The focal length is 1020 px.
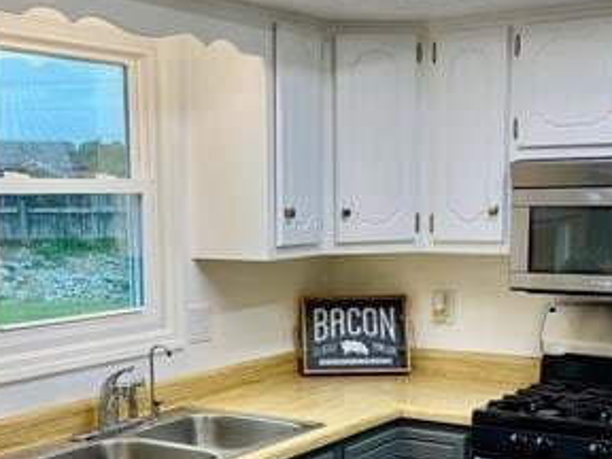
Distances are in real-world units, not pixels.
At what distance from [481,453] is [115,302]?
1.20 m

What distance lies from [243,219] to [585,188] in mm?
1043

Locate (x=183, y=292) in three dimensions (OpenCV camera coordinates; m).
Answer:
(-0.40, 0.20, 3.26)

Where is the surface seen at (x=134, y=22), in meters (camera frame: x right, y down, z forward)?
(-0.45, -0.54, 2.69)

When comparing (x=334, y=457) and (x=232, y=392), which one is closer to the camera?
(x=334, y=457)

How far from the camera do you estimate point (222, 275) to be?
3416mm

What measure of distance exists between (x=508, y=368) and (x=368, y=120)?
3.29ft

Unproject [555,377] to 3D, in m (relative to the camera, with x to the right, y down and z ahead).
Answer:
(0.84, 0.50, 3.44)

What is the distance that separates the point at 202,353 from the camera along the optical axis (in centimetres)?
333

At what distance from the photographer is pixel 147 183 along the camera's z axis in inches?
125

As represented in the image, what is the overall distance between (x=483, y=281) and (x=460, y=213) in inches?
14.5

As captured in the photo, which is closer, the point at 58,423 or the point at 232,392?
the point at 58,423

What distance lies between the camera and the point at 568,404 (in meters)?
3.05

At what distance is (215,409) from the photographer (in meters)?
3.07

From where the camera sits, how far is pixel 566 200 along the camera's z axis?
314cm

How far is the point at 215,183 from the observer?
3.27 meters

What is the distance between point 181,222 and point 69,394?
2.35 ft

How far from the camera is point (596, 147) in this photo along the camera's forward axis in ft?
10.4

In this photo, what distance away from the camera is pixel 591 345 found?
3.39m

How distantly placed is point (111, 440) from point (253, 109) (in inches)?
44.1
